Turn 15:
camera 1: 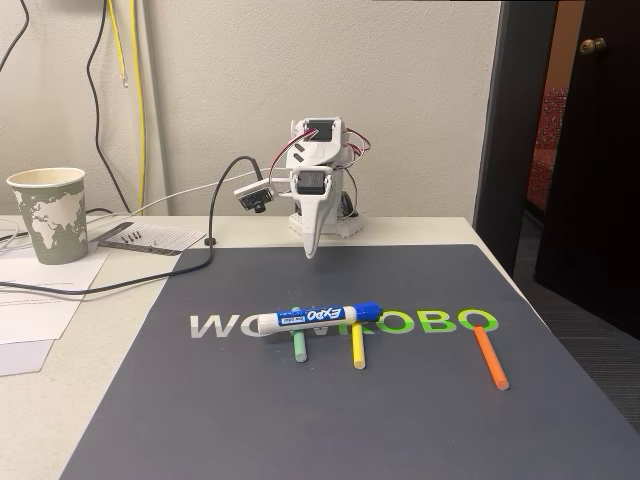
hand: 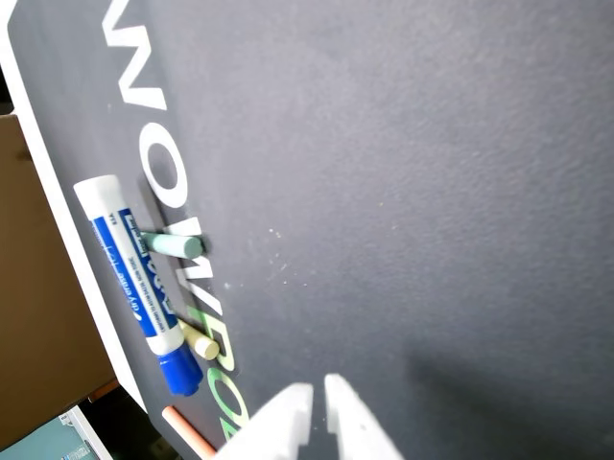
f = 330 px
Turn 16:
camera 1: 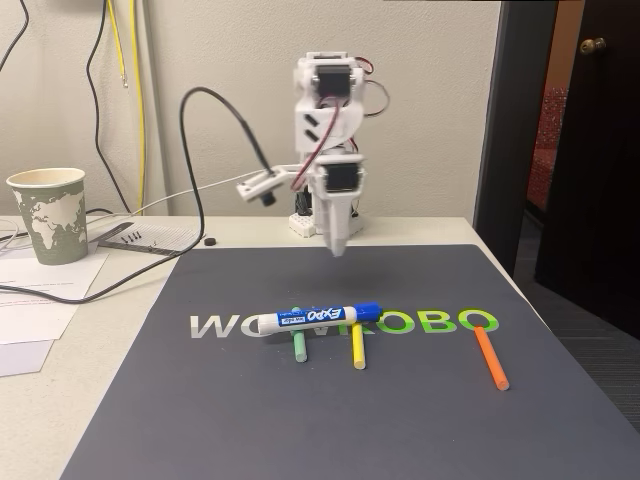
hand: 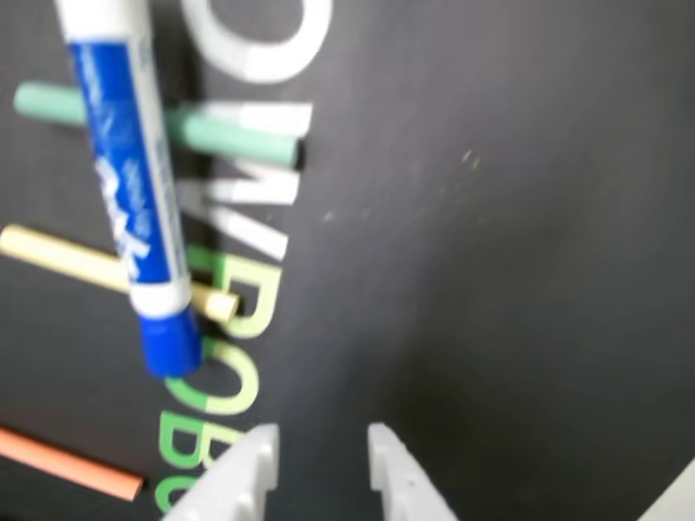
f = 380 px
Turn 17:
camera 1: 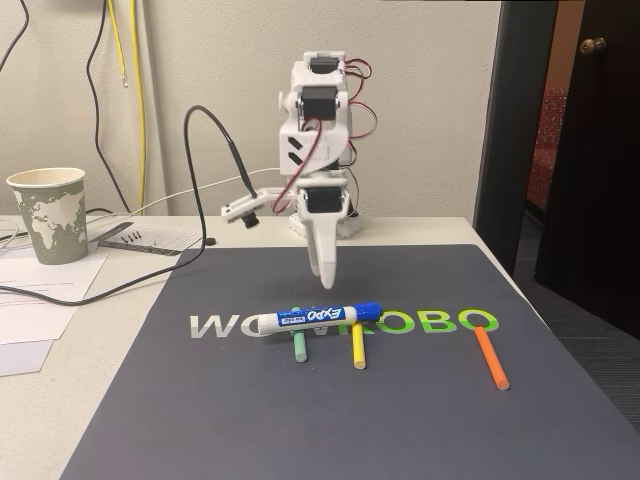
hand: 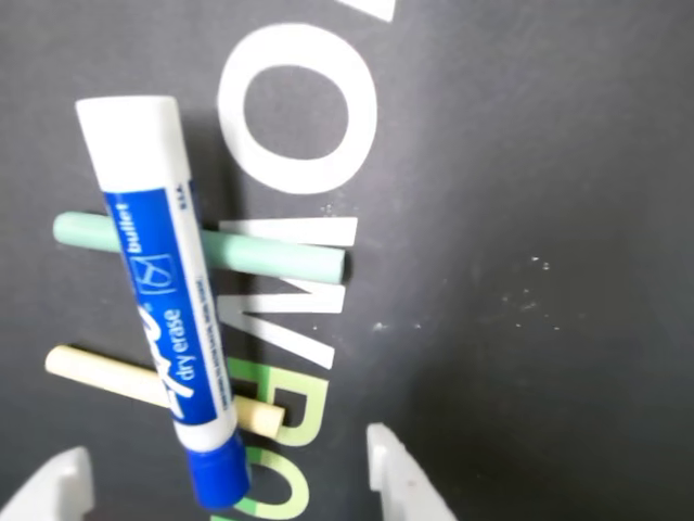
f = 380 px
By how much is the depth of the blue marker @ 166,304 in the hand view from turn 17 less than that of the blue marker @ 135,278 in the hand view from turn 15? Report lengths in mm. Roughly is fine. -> 74 mm.
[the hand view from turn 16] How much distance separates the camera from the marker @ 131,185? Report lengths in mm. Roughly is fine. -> 96 mm.
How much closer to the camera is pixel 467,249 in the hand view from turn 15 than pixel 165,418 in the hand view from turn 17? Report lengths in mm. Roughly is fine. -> 67 mm.
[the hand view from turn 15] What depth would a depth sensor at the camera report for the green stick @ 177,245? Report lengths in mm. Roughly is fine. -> 148 mm.
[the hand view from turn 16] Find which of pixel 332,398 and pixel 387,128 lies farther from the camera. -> Pixel 332,398.
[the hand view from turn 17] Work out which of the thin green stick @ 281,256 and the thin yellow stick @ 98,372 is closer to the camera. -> The thin green stick.
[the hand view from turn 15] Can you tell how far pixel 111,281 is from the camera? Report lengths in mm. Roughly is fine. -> 276 mm.
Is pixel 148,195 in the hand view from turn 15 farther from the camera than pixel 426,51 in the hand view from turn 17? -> Yes.
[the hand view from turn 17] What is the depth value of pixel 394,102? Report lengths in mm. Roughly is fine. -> 88 mm.
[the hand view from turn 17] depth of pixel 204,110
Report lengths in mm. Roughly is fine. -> 95 mm.
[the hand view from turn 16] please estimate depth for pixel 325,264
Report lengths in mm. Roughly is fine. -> 129 mm.
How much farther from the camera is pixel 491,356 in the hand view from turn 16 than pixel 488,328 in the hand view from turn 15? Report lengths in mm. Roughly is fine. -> 63 mm.
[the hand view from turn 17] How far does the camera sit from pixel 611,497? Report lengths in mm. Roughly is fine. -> 124 mm.
